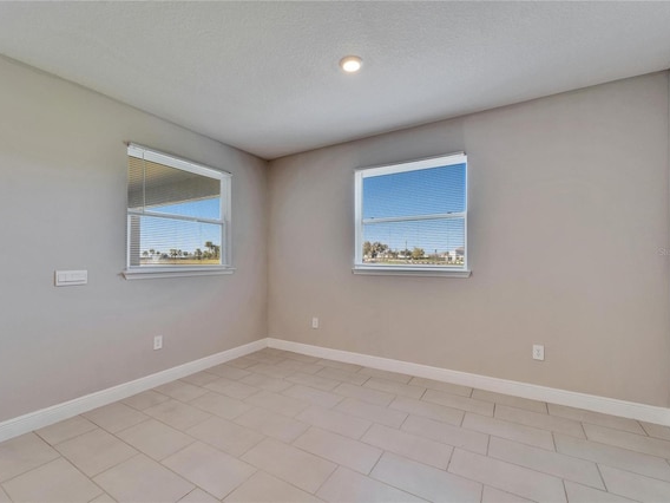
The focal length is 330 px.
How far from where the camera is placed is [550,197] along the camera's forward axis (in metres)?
2.73

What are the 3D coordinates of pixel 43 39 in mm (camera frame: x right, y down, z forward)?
(-1746, -1265, 1935)

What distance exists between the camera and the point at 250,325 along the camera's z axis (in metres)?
4.05

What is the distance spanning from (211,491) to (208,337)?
1.99 meters

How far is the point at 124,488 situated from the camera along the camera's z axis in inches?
65.1

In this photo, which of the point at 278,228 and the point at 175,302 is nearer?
the point at 175,302

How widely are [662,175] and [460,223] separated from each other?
4.49ft

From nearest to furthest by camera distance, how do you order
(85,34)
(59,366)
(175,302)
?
1. (85,34)
2. (59,366)
3. (175,302)

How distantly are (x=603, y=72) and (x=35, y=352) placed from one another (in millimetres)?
4373

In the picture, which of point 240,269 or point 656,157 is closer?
point 656,157

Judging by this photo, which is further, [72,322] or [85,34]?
[72,322]

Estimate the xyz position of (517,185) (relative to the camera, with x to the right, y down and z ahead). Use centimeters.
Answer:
(153, -55, 286)

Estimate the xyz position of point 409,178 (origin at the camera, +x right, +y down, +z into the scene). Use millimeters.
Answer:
(765, -745, 3466)

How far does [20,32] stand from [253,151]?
2.30 m

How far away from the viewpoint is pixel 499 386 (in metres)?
2.91

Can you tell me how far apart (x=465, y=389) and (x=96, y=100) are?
3872 mm

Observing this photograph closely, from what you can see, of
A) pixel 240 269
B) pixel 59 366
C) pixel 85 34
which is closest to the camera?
pixel 85 34

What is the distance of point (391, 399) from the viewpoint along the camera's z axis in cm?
276

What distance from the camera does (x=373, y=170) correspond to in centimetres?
363

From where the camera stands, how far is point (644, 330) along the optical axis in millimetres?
2453

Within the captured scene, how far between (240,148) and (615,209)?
11.7 feet

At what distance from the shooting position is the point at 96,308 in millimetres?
2535

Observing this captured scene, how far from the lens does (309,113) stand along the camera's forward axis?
9.86ft
